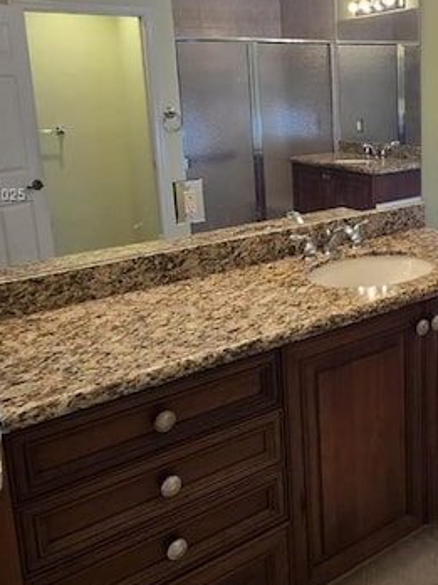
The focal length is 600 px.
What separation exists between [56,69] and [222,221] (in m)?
0.62

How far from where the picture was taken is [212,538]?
1498 millimetres

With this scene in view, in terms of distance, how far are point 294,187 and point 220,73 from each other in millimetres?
447

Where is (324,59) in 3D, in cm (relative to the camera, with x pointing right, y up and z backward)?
(35, 77, -187)

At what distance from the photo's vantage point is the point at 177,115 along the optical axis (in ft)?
5.63

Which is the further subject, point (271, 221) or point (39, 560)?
point (271, 221)

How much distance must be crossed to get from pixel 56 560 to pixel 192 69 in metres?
1.20

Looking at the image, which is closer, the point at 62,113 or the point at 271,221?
the point at 62,113

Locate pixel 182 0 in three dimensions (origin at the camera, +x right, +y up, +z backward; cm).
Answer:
(-10, 82, -163)

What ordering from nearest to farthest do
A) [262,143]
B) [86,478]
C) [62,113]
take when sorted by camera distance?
[86,478], [62,113], [262,143]

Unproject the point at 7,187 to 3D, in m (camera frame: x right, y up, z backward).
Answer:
(-0.50, 0.27, -1.58)

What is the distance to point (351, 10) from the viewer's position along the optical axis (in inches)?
73.6

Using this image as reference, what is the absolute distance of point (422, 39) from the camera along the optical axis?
201 cm

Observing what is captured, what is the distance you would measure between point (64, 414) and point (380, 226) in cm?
129

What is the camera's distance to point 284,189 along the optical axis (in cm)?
194

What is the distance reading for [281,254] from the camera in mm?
1960

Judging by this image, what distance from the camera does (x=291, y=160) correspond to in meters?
1.92

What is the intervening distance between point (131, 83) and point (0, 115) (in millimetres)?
330

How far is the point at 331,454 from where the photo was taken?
1.61 m

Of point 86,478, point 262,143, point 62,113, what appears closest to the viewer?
point 86,478

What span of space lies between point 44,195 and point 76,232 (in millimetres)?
124

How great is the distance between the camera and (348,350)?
155cm

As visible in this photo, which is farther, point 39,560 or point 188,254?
point 188,254
